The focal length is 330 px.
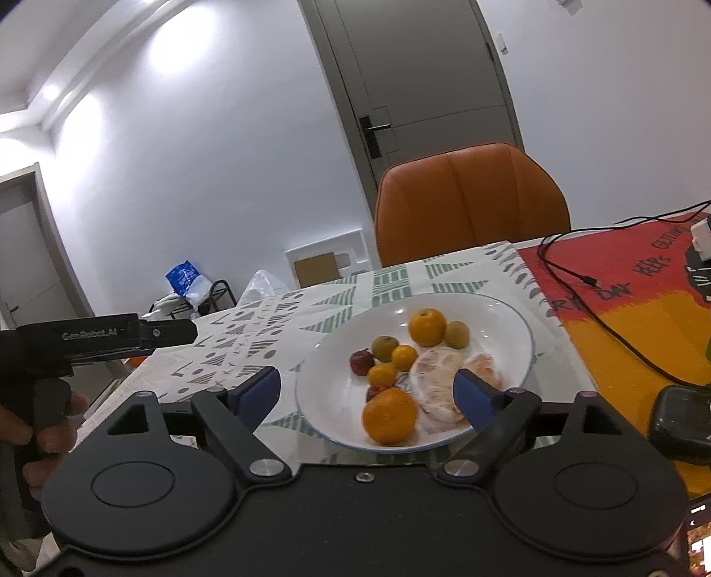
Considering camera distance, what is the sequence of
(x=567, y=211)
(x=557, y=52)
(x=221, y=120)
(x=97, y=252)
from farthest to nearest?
(x=97, y=252) → (x=221, y=120) → (x=557, y=52) → (x=567, y=211)

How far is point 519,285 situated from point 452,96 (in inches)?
57.74

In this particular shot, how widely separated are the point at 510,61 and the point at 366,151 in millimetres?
877

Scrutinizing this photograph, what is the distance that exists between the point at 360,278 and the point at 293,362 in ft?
0.75

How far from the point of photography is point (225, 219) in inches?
71.29

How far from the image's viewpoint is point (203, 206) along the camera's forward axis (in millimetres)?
1785

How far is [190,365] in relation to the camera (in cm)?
45.0

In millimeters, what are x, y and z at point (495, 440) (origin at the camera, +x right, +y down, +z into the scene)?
(29, 33, 65)

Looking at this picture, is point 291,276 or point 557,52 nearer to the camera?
point 557,52

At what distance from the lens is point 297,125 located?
5.102 feet

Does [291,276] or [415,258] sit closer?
[415,258]

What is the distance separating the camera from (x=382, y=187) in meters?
0.75

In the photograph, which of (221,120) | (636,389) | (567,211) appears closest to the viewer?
(636,389)

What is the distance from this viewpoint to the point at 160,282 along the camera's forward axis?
2034 millimetres

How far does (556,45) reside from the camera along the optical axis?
0.75 metres

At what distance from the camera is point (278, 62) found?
140.5 cm

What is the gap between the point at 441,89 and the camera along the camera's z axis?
1408 millimetres

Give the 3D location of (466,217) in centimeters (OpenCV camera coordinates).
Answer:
(24.6, -18.6, 77.3)

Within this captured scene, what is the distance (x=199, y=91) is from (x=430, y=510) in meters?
2.11

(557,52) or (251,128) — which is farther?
(251,128)

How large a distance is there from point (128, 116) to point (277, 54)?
43.93 inches

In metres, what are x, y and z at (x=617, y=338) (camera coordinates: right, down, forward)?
(0.238, 0.043, 0.247)

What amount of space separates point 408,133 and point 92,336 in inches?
65.43
